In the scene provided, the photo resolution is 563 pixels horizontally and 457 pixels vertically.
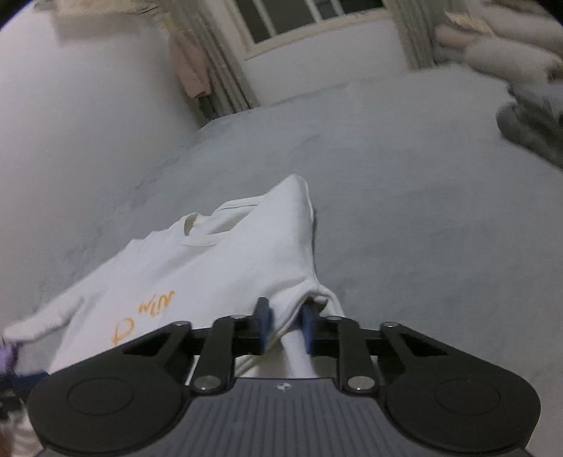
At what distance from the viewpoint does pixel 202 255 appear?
0.22m

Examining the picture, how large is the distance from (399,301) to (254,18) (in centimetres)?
266.2

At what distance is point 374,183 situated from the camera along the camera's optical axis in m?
0.27

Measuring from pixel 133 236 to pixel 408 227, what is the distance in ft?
1.46

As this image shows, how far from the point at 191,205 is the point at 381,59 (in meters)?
2.19

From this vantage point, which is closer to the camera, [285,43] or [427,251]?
[427,251]

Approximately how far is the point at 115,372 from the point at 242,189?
1.167 feet

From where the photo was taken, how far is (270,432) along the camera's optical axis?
0.04m

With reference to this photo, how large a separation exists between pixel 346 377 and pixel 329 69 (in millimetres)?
2388

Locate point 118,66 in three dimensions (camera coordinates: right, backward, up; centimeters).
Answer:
(-126.2, -134.3, 133.6)

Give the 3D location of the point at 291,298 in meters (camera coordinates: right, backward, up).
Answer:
(0.004, -0.139, -0.031)

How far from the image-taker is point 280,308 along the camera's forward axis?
0.14 meters

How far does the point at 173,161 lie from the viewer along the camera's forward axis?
34.64 inches

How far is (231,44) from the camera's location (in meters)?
1.83

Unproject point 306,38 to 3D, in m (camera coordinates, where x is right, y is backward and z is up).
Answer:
(0.197, -1.728, 1.746)

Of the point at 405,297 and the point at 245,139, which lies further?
the point at 245,139

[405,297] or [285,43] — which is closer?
[405,297]

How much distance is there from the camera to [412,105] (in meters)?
0.46

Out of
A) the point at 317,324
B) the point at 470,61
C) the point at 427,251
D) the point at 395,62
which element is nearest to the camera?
the point at 317,324

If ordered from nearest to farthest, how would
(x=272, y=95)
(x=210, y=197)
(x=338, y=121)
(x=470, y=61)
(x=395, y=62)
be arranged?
(x=210, y=197)
(x=338, y=121)
(x=470, y=61)
(x=395, y=62)
(x=272, y=95)

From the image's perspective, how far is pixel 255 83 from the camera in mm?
2061

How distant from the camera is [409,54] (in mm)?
1543

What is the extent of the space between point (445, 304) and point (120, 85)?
2.19m
